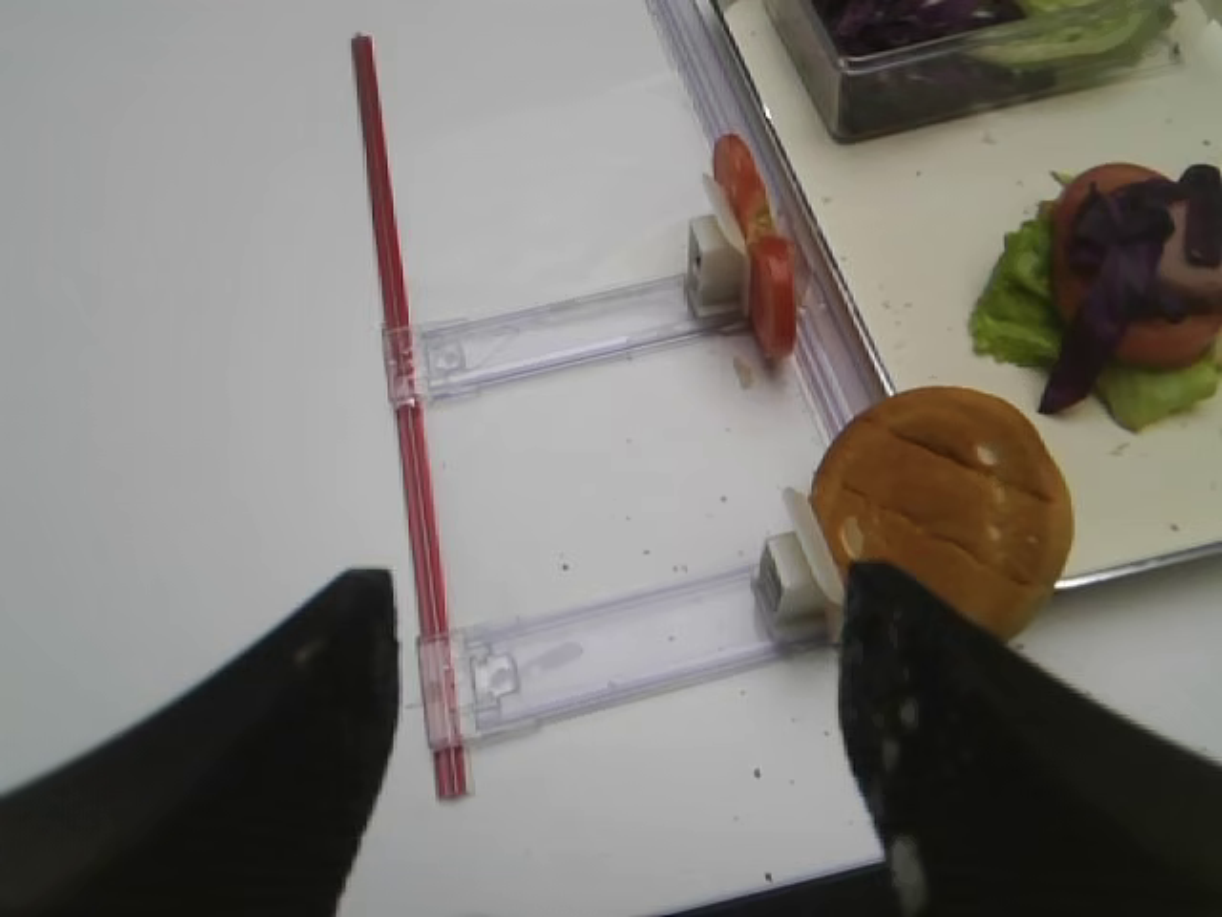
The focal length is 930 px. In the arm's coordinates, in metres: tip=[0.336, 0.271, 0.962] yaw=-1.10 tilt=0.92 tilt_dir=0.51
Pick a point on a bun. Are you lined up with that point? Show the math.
Bun: pixel (942, 505)
Where the gripper would land if lowered straight down: (643, 838)
Gap right in the image ≈ 0.096 m
Gap up in the image ≈ 0.087 m
Image right, in the arm's axes = (cos(yaw), sin(yaw)) = (cos(-1.10), sin(-1.10)) = (0.454, -0.891)
Image up, in the arm's axes = (-sin(yaw), cos(yaw)) = (0.891, 0.454)
Move = gap right × image right + gap up × image up = 0.096 × (0.454, -0.891) + 0.087 × (0.891, 0.454) = (0.121, -0.046) m
Target = tip + move = (0.336, 0.271) + (0.121, -0.046) = (0.457, 0.225) m
Length of the move = √(0.121² + (-0.046)²) = 0.129 m
Lined up (within 0.02 m)? 0.129 ≥ 0.02, so no
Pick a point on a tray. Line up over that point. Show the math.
Tray: pixel (1146, 554)
Where the gripper would land if lowered straight down: (643, 838)
Gap right in the image ≈ 0.179 m
Gap up in the image ≈ 0.089 m
Image right, in the arm's axes = (cos(yaw), sin(yaw)) = (cos(-1.10), sin(-1.10)) = (0.454, -0.891)
Image up, in the arm's axes = (-sin(yaw), cos(yaw)) = (0.891, 0.454)
Move = gap right × image right + gap up × image up = 0.179 × (0.454, -0.891) + 0.089 × (0.891, 0.454) = (0.161, -0.119) m
Target = tip + move = (0.336, 0.271) + (0.161, -0.119) = (0.497, 0.152) m
Length of the move = √(0.161² + (-0.119)²) = 0.200 m
Lined up before the move (within 0.02 m)? 0.200 ≥ 0.02, so no
